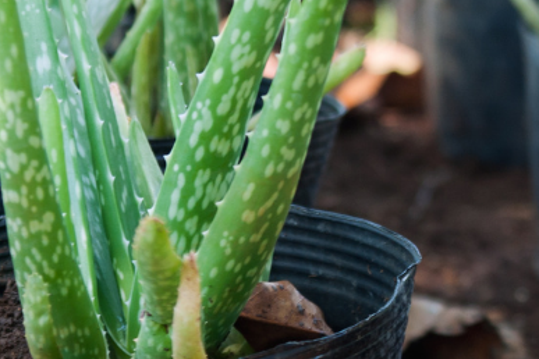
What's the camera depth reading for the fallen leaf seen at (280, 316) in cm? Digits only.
58.2
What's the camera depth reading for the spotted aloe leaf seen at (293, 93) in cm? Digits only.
51.7
